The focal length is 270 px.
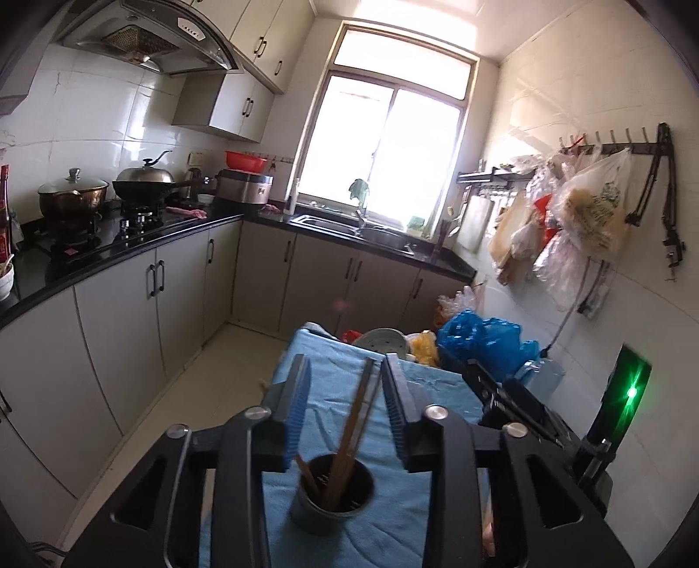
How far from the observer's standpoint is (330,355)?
0.583m

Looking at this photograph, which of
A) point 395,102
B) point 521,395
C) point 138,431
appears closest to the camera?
point 521,395

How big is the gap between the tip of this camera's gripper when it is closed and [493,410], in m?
0.105

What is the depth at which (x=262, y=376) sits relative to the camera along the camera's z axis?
4.495ft

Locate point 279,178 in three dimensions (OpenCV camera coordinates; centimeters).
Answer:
(-50.9, -85.8, 186.2)

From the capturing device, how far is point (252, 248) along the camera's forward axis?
151.8 centimetres

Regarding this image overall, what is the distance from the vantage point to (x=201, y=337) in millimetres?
1327

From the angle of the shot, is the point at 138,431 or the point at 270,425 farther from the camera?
the point at 138,431

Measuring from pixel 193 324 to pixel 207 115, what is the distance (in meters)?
1.118

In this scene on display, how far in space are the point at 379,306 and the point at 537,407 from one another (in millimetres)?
1406

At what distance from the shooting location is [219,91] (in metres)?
1.004

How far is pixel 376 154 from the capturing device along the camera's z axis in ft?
5.990

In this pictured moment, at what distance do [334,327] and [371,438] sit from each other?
50.28 inches

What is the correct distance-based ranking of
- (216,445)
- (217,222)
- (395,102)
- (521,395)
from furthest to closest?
(395,102) → (217,222) → (521,395) → (216,445)

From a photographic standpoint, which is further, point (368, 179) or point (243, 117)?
point (368, 179)

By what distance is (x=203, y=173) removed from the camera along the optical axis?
160.7 cm

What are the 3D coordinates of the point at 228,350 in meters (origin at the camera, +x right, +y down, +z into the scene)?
(-0.709, 0.346, 1.468)

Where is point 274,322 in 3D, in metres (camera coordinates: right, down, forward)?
(-0.472, 0.198, 1.700)

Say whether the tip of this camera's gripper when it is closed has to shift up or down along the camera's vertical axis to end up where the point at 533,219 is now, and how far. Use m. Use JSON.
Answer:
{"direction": "up", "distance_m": 0.321}

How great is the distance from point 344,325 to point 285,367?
3.805 feet

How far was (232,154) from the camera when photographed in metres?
1.526

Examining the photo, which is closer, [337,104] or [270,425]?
[270,425]

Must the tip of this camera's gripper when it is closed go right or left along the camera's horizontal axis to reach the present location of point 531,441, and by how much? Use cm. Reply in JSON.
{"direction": "right", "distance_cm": 5.5}

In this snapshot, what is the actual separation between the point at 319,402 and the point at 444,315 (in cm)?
102.6

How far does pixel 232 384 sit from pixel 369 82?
7.524 ft

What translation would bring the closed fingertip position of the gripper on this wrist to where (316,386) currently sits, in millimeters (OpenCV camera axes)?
(-58, 142, 351)

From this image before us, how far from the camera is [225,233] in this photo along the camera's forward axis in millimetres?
1297
